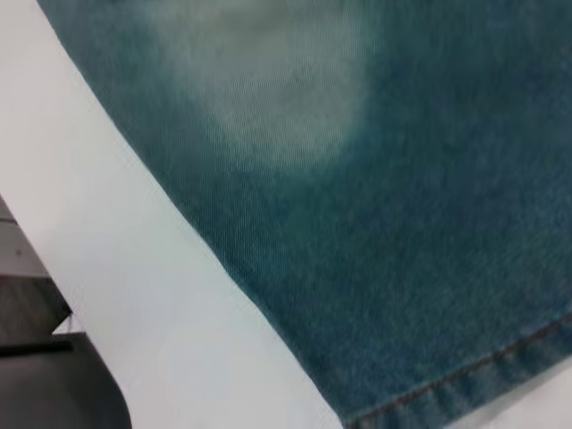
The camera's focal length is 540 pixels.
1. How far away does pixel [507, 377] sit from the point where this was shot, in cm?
21.7 cm
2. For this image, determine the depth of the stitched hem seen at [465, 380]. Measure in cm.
22.2 cm
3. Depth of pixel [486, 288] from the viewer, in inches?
8.8 in
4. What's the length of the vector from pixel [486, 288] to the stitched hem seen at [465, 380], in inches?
1.5 in
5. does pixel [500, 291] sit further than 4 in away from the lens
yes
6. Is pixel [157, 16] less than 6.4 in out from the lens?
no
